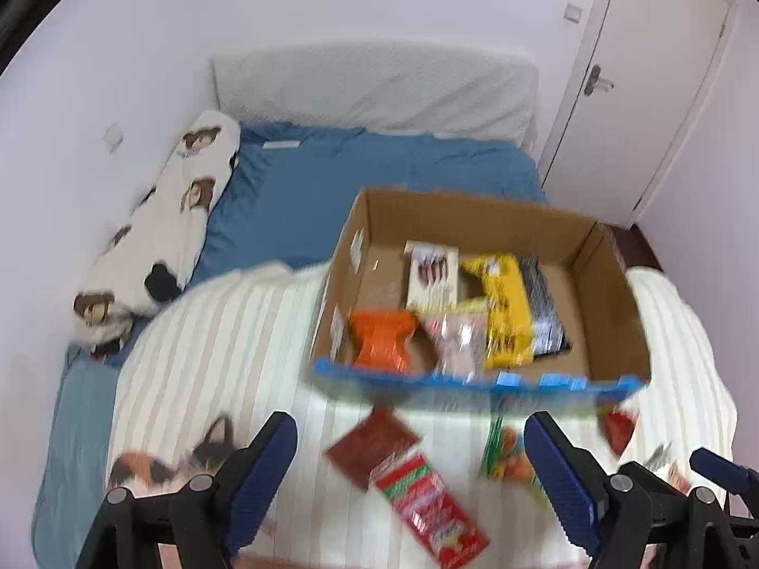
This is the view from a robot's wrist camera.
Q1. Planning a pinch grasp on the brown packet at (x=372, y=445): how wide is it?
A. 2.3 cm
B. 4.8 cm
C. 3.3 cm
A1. B

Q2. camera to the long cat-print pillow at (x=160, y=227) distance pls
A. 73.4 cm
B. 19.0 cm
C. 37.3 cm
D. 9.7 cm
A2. A

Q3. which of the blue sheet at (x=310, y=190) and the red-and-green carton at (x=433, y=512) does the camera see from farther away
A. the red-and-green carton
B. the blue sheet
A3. B

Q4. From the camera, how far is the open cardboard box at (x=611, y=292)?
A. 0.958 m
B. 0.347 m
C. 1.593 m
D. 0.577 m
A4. B

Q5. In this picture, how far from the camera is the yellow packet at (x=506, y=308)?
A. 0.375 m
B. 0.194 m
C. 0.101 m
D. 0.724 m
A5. A

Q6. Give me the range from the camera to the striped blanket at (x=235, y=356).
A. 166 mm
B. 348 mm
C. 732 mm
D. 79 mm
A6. B

